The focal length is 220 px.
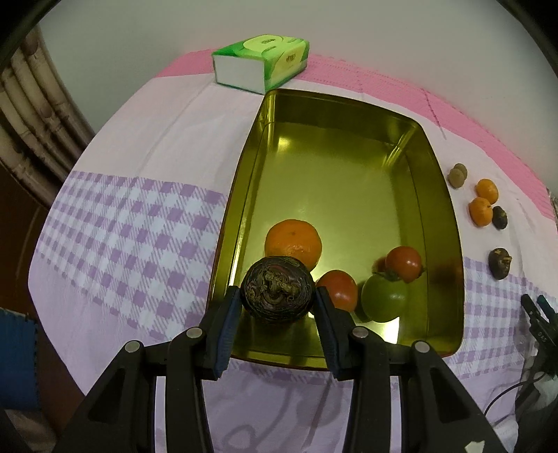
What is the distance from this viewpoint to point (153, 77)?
0.295 meters

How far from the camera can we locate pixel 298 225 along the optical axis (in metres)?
0.146

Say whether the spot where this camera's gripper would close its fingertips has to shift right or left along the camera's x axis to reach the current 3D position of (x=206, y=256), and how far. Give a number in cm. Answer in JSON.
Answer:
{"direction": "left", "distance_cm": 5.7}

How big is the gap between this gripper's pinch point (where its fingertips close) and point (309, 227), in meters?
0.050

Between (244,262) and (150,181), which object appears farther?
(150,181)

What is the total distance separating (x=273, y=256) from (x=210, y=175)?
121 mm

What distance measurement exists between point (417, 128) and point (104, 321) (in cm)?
37.1

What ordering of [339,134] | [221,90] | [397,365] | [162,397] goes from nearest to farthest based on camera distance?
[397,365] → [162,397] → [339,134] → [221,90]

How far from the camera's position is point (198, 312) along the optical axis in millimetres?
150

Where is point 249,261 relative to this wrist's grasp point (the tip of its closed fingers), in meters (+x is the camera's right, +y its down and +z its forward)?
(-0.022, -0.017, 0.032)

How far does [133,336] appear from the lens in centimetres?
13.6

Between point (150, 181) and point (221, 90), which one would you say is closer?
point (150, 181)

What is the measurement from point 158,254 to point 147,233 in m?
0.025

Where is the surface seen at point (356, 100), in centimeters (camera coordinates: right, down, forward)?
(8.1, -14.2, 17.9)

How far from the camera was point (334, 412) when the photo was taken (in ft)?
0.398

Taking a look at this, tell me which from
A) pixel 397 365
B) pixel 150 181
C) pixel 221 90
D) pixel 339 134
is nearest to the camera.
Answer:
pixel 397 365

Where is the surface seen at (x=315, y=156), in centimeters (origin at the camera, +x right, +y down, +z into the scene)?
(3.8, -8.2, 20.3)

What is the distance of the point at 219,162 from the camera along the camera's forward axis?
0.655 ft

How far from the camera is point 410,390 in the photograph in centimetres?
4.9

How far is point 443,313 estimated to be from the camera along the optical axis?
0.126m

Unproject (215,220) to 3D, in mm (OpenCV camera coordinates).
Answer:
(-53, -15, 177)

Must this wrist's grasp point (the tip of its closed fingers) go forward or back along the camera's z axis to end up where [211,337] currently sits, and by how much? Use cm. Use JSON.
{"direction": "back", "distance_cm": 5.6}

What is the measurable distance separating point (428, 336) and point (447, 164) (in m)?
0.234

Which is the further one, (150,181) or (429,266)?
(150,181)

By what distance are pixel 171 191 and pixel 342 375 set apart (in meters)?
0.199

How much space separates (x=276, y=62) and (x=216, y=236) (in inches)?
9.44

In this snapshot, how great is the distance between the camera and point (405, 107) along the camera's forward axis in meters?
0.264
